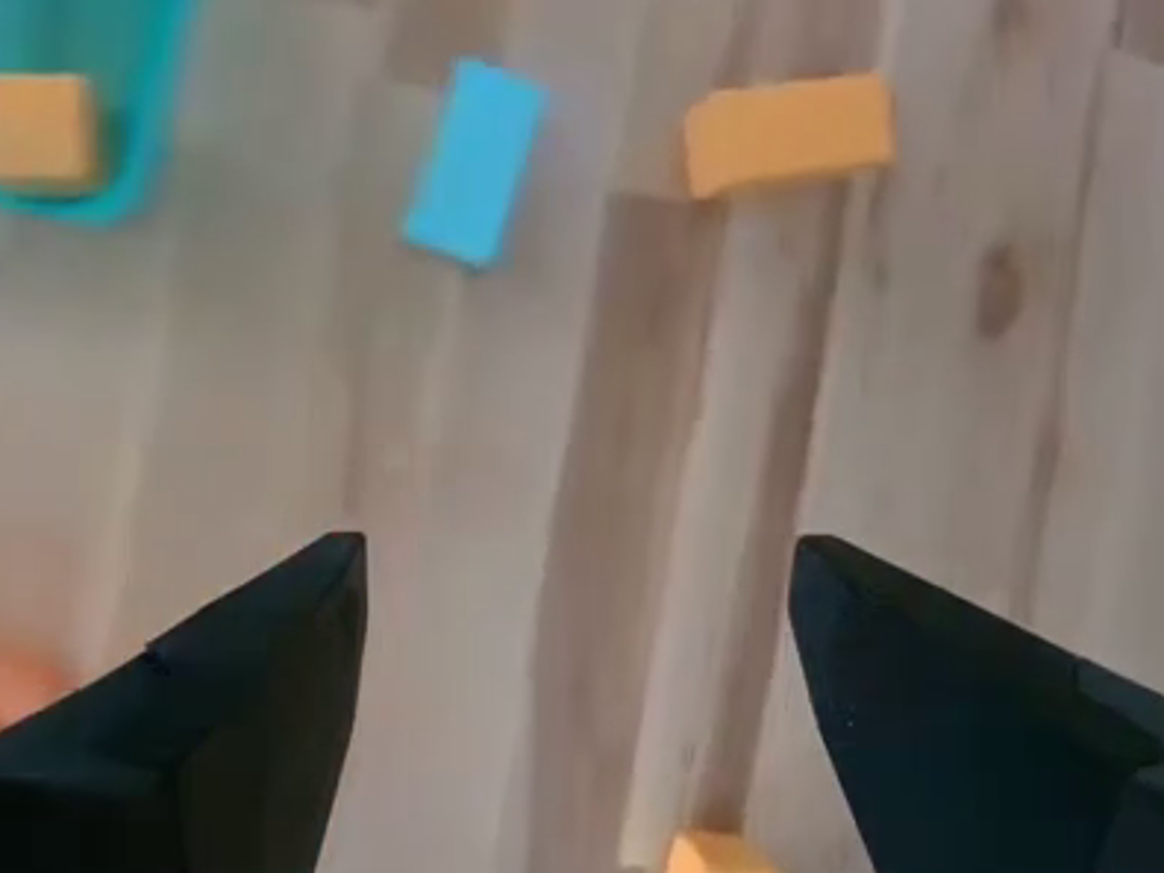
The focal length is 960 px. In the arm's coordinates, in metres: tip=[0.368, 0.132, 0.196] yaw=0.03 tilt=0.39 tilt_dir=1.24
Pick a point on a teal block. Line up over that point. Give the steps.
Teal block: pixel (460, 207)
Where the gripper would land: (452, 485)
Offset right in the picture ≈ 0.001 m
Offset up in the picture ≈ 0.088 m
Picture right, in the arm's axes = (cos(yaw), sin(yaw)) = (cos(0.03), sin(0.03)) = (1.000, 0.030)
Picture up, in the arm's axes = (-sin(yaw), cos(yaw)) = (-0.030, 1.000)
Move = offset right × picture right + offset up × picture up = 0.001 × (1.000, 0.030) + 0.088 × (-0.030, 1.000) = (-0.002, 0.088) m
Goal = tip + move = (0.368, 0.132) + (-0.002, 0.088) = (0.366, 0.220) m
Distance to move = √((-0.002)² + 0.088²) = 0.088 m
Lined up already (within 0.02 m)? 0.088 ≥ 0.02, so no
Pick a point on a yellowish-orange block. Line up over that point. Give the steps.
Yellowish-orange block: pixel (800, 130)
Where the gripper would land: (452, 485)
Offset right in the picture ≈ 0.109 m
Offset up in the picture ≈ 0.113 m
Picture right, in the arm's axes = (cos(yaw), sin(yaw)) = (cos(0.03), sin(0.03)) = (1.000, 0.030)
Picture up, in the arm's axes = (-sin(yaw), cos(yaw)) = (-0.030, 1.000)
Move = offset right × picture right + offset up × picture up = 0.109 × (1.000, 0.030) + 0.113 × (-0.030, 1.000) = (0.106, 0.116) m
Goal = tip + move = (0.368, 0.132) + (0.106, 0.116) = (0.474, 0.248) m
Distance to move = √(0.106² + 0.116²) = 0.157 m
Lined up already (within 0.02 m)? 0.157 ≥ 0.02, so no
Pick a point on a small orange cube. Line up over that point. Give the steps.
Small orange cube: pixel (27, 110)
Where the gripper would land: (452, 485)
Offset right in the picture ≈ -0.123 m
Offset up in the picture ≈ 0.109 m
Picture right, in the arm's axes = (cos(yaw), sin(yaw)) = (cos(0.03), sin(0.03)) = (1.000, 0.030)
Picture up, in the arm's axes = (-sin(yaw), cos(yaw)) = (-0.030, 1.000)
Move = offset right × picture right + offset up × picture up = -0.123 × (1.000, 0.030) + 0.109 × (-0.030, 1.000) = (-0.126, 0.105) m
Goal = tip + move = (0.368, 0.132) + (-0.126, 0.105) = (0.242, 0.237) m
Distance to move = √((-0.126)² + 0.105²) = 0.164 m
Lined up already (within 0.02 m)? 0.164 ≥ 0.02, so no
